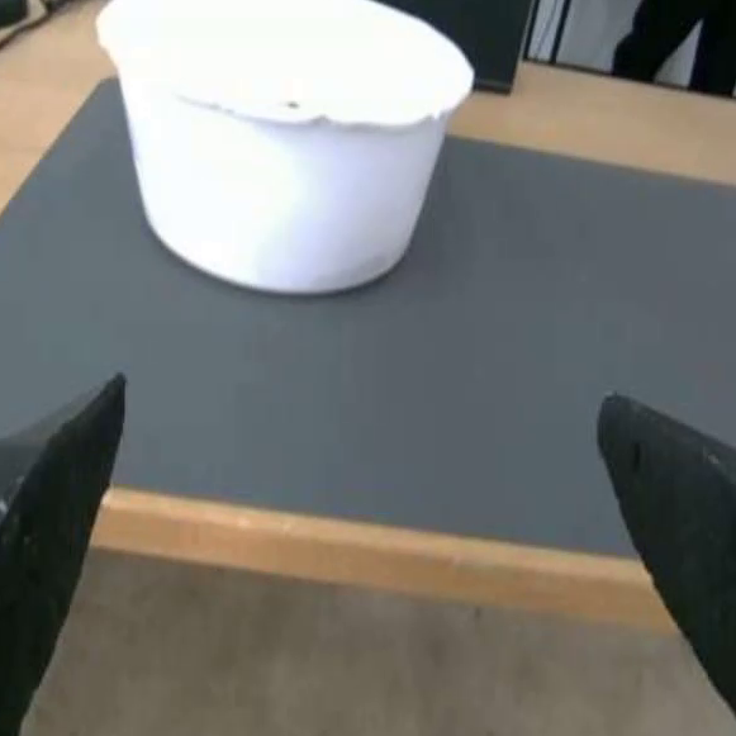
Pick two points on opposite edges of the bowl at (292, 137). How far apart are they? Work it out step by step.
True size ≈ 18.4 cm
Edge pixels: (114, 66), (427, 191)
Size in pixels = √((427 − 114)² + (191 − 66)²) = 337 px
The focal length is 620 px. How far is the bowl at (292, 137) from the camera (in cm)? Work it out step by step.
Depth = focal length × true size / size in pixels = 620 × 18.4 / 337 = 33.9 cm
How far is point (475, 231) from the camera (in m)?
0.455
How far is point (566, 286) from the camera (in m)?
0.419
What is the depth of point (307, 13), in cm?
47.4
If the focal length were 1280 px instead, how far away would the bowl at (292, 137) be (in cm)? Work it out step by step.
Depth = focal length × true size / size in pixels = 1280 × 18.4 / 337 = 69.9 cm
